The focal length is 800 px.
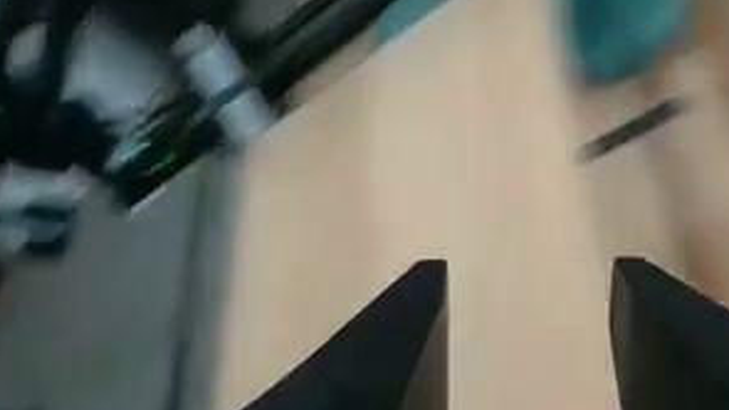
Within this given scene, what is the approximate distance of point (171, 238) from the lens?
9.269ft

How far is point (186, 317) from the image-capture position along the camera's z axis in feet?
8.256

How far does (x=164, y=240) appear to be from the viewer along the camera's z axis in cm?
286.2

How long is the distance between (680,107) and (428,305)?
15.48 inches

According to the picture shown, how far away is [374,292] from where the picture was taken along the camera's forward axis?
13.14 inches

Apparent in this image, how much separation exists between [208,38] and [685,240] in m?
0.483

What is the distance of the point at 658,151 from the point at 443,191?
0.175 metres

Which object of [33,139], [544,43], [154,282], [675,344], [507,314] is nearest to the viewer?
[675,344]

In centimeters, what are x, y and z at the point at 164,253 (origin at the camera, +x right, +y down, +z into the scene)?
(-66.5, 15.7, 282.3)

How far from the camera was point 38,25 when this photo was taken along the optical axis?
94.5 centimetres

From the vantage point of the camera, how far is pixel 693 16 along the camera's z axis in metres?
0.456

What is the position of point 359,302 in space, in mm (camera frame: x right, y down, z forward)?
(-1, 40, 338)

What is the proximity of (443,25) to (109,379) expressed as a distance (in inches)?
99.62

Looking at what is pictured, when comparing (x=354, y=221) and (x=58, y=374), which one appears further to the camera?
(x=58, y=374)

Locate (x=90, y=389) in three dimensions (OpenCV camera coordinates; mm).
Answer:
(-876, 590, 2752)

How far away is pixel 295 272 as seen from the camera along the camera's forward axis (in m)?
0.384

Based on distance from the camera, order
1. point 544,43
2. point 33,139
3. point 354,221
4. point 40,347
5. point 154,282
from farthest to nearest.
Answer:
point 40,347 → point 154,282 → point 33,139 → point 354,221 → point 544,43

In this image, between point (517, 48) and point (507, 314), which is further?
point (517, 48)

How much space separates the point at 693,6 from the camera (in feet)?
1.506

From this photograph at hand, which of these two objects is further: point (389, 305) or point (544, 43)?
point (544, 43)

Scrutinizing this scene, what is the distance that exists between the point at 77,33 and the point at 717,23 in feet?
2.454

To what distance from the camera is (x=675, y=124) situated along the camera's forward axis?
43.5cm

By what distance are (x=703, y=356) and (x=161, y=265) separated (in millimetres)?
2811
